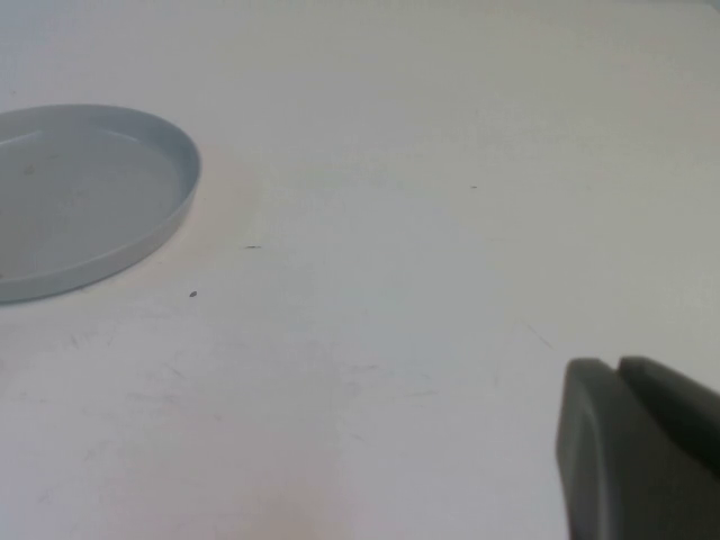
Depth reading at the spot at pixel x=502, y=331? Give it in cm. Format: JSON

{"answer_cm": 30.7}

Distance between the spot at pixel x=144, y=146 and the spot at pixel x=673, y=68 please
Give it in cm. Format: JSON

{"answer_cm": 40.9}

What depth would a depth sensor at the camera report for the spot at pixel x=440, y=187? Give it in cm. Format: JSON

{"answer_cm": 39.6}

